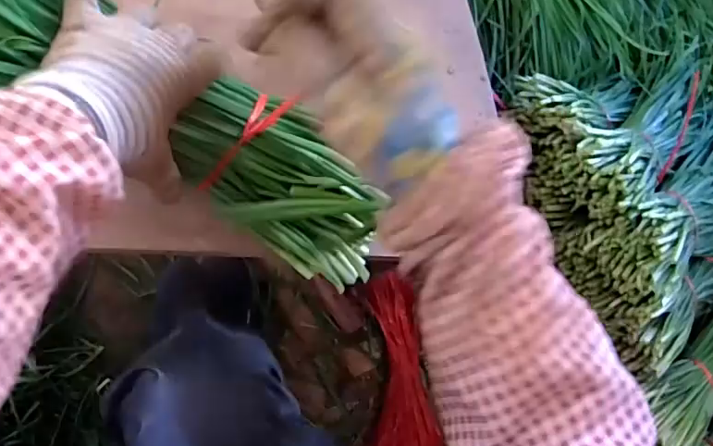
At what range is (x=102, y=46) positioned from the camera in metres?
0.27

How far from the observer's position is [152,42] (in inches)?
11.77

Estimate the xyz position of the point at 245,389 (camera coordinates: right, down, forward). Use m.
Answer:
(-0.072, 0.114, 0.373)

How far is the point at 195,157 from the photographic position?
358 millimetres

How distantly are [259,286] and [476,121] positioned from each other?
431 millimetres

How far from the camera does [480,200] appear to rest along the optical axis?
0.893 ft

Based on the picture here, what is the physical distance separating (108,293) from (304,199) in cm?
53.8

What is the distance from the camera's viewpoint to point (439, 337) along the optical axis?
298mm

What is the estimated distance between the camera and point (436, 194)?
27.0cm

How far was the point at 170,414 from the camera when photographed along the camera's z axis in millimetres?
350

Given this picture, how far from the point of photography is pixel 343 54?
259mm

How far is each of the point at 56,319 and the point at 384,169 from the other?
637mm

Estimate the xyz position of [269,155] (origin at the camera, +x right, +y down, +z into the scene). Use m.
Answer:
(-0.054, -0.042, 0.352)

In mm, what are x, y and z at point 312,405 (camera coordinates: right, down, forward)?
(-57, 274, 831)

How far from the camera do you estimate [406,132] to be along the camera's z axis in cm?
26.5
